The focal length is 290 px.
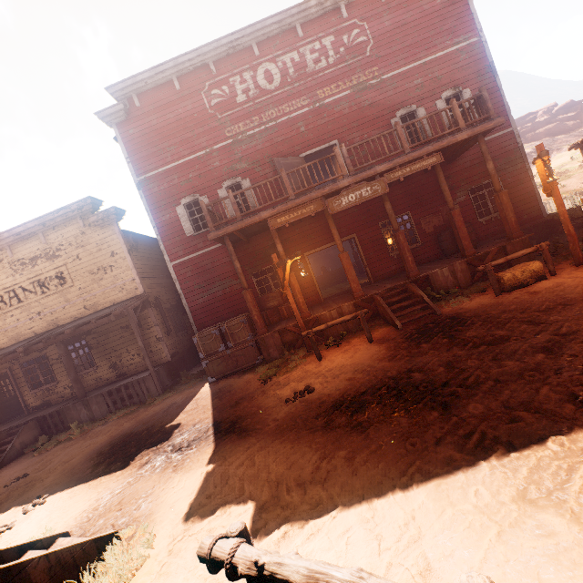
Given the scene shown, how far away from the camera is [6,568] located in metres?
2.94

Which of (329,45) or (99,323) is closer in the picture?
(99,323)

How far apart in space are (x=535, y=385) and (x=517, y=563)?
2447 mm

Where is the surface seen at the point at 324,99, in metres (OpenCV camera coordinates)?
(1.43, -8.22, 12.50)

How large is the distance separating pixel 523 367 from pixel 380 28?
47.8 feet

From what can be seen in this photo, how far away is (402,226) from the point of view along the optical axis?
23.0 m

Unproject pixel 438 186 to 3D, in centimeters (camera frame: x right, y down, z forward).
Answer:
(632, -452, 1252)

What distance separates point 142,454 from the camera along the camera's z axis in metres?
6.49

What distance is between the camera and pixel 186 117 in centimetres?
1273

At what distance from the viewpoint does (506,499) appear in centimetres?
248

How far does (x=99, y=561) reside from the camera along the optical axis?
3381 mm

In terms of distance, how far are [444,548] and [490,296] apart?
748cm

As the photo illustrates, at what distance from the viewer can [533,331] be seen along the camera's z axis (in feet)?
17.2

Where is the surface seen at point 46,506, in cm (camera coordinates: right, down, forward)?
(-480, 423, 572)

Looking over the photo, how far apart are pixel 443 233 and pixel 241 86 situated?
10.6m

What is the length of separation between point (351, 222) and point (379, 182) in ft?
11.0

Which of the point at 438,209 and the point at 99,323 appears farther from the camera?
the point at 438,209

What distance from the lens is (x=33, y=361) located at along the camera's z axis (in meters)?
13.6

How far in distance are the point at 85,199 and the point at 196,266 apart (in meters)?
5.49

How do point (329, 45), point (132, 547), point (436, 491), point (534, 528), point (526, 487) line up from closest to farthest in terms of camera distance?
1. point (534, 528)
2. point (526, 487)
3. point (436, 491)
4. point (132, 547)
5. point (329, 45)

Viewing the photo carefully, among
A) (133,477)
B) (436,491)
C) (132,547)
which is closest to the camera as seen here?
(436,491)

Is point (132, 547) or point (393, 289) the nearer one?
point (132, 547)

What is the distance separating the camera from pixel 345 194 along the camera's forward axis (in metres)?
9.47
